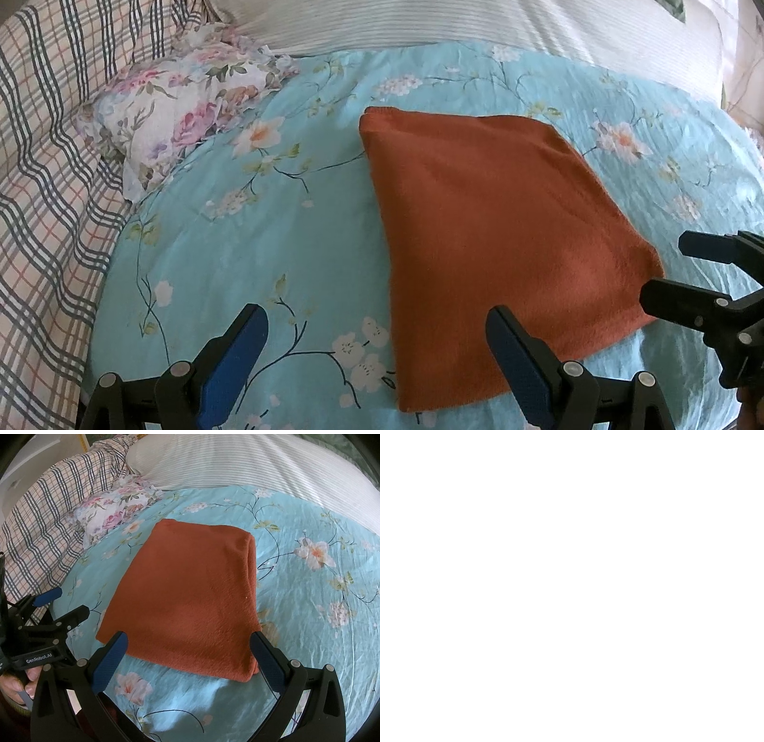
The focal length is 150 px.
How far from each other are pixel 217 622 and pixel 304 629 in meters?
0.126

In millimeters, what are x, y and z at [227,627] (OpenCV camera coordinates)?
(47, 44, 167)

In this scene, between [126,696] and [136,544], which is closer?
[126,696]

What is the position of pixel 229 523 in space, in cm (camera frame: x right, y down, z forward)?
(10.6, -17.6, 34.5)

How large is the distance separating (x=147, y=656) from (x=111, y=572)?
26.7cm

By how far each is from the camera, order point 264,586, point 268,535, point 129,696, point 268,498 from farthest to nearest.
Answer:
point 268,498, point 268,535, point 264,586, point 129,696

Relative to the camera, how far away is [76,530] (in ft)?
1.526

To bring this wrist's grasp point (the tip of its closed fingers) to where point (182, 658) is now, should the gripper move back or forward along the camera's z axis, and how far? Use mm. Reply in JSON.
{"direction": "forward", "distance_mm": 31}

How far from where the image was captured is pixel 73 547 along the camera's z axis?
0.471m

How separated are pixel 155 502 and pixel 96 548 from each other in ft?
1.038

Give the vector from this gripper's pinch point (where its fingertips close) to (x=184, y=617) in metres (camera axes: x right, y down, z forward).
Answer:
(-0.006, -0.002, 0.057)

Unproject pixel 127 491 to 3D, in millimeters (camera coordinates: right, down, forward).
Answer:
(-285, -466, 528)

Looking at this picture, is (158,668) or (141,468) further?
(141,468)

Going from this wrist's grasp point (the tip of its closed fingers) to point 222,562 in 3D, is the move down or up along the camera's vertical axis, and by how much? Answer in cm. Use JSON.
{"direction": "up", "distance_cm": 8.1}

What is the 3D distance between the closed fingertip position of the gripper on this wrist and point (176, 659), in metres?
0.058

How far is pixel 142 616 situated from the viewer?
0.655 ft

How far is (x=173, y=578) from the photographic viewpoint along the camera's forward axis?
224 millimetres

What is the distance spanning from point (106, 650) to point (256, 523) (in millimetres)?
394

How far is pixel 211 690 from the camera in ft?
0.492

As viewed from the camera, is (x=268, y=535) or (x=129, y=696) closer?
(x=129, y=696)

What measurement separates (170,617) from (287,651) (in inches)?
6.35

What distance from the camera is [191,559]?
242 mm

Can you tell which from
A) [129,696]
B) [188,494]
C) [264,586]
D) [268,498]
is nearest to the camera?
[129,696]

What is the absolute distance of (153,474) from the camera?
52.5cm

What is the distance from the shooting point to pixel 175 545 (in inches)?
10.75

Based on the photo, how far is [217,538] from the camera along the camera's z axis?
263 millimetres

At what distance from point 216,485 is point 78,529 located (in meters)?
0.616
